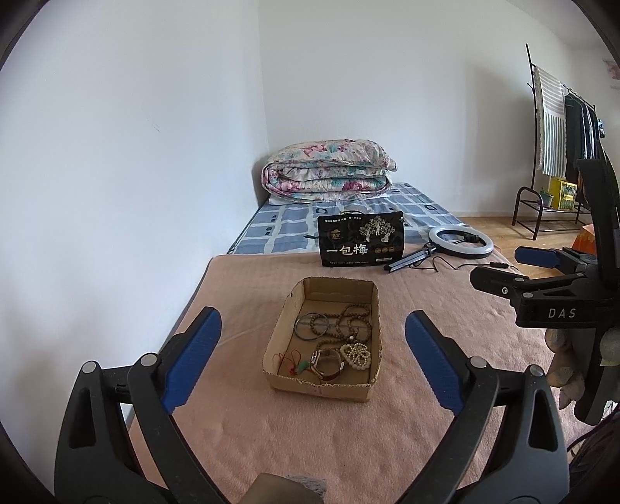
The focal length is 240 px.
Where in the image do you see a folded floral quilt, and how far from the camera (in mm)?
(328, 170), 1237 mm

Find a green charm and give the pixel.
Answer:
(302, 366)

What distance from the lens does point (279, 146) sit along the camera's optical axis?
1619mm

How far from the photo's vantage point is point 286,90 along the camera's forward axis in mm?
1439

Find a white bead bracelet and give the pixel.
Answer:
(357, 353)

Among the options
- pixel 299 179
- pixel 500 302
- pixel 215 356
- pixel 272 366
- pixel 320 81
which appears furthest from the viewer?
pixel 320 81

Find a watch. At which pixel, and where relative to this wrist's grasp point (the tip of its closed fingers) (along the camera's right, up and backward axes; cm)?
[328, 358], offset (3.0, -16.2, -25.0)

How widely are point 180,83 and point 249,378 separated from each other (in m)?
0.733

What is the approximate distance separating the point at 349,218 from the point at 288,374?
411mm

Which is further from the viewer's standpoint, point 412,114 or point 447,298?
point 412,114

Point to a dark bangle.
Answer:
(310, 325)

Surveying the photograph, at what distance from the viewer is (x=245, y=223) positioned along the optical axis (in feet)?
3.559

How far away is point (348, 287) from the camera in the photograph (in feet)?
1.671

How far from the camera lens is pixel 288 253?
0.780 metres

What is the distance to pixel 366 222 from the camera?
24.31 inches

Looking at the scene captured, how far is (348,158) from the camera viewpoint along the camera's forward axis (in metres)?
1.176

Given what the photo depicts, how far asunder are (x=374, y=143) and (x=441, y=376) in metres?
1.295

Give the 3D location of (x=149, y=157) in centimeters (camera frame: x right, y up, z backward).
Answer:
(-35.2, 19.1, -41.0)

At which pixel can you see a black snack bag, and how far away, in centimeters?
(361, 240), 63.4 centimeters

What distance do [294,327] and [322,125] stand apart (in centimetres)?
149.1

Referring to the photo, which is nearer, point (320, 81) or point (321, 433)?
point (321, 433)

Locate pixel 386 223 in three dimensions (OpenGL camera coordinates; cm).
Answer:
(20.3, 5.7, -61.4)

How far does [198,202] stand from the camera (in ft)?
2.130
